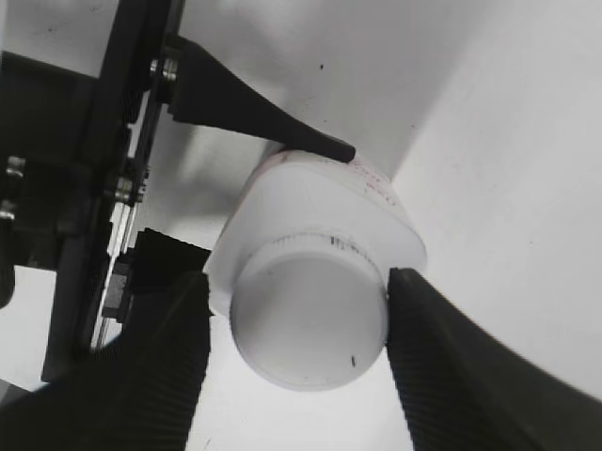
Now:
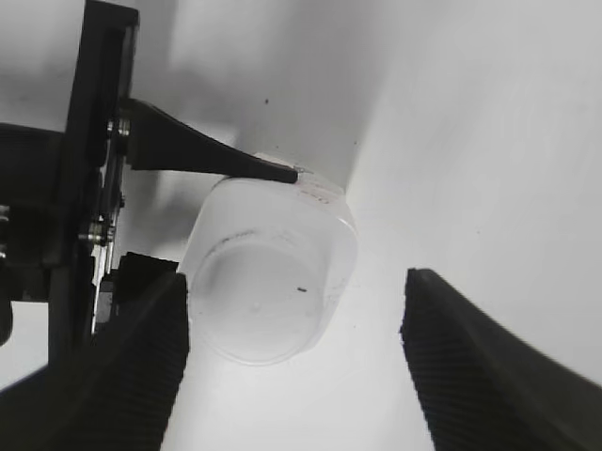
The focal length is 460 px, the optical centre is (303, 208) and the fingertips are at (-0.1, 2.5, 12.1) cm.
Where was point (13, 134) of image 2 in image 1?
[38, 73]
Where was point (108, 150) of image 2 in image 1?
[144, 103]
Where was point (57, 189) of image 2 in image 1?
[83, 145]
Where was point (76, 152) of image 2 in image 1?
[110, 97]
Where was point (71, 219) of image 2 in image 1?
[94, 181]
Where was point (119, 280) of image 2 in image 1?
[135, 262]
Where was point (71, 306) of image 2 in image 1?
[82, 280]
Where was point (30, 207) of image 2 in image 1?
[49, 164]
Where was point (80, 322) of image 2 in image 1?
[88, 297]
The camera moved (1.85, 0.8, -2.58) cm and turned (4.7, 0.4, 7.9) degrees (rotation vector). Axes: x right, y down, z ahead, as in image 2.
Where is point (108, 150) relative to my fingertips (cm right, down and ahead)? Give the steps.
Same point in image 1: (144, 103)
Lens distortion: small
With the camera's turn undone = (144, 103) rotated by (-4.7, -0.4, -7.9) degrees = (132, 164)
Parallax in x = 132 − 108 = 24 px
Pixels from centre = 132 − 303 = -171 px
Depth = (focal length × move right − pixels from centre × move ahead) ÷ parallax = (460 × 1.85 − (-171) × (-2.58)) ÷ 24 = (851 − 441.18) ÷ 24 = 409.82 ÷ 24 = 17.1 cm
Right of the camera = (x − centre x) × depth ÷ focal length = (108 − 303) × 17.1 ÷ 460 = -7.2 cm
Down from the camera = (y − centre y) × depth ÷ focal length = (150 − 208) × 17.1 ÷ 460 = -2.2 cm
Offset = (right, down, depth) − fingertips = (-7.2, -2.2, 17.1) − (-0.1, 2.5, 12.1) = (-7.1, -4.7, 5.0) cm
Between the fingers? no
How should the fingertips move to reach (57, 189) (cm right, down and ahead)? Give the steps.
Same point in image 1: (83, 145)
Lens distortion: small
With the camera's turn undone = (83, 145) rotated by (-4.7, -0.4, -7.9) degrees = (76, 214)
Parallax in y = 214 − 189 = 25 px
Pixels from centre = 214 − 208 = 6 px
Depth = (focal length × move down − pixels from centre × move ahead) ÷ parallax = (460 × 0.8 − 6 × (-2.58)) ÷ 25 = (368 − (-15.48)) ÷ 25 = 383.48 ÷ 25 = 15.3 cm
Right of the camera = (x − centre x) × depth ÷ focal length = (57 − 303) × 15.3 ÷ 460 = -8.2 cm
Down from the camera = (y − centre y) × depth ÷ focal length = (189 − 208) × 15.3 ÷ 460 = -0.6 cm
Offset = (right, down, depth) − fingertips = (-8.2, -0.6, 15.3) − (-0.1, 2.5, 12.1) = (-8.1, -3.1, 3.2) cm
Between the fingers? no
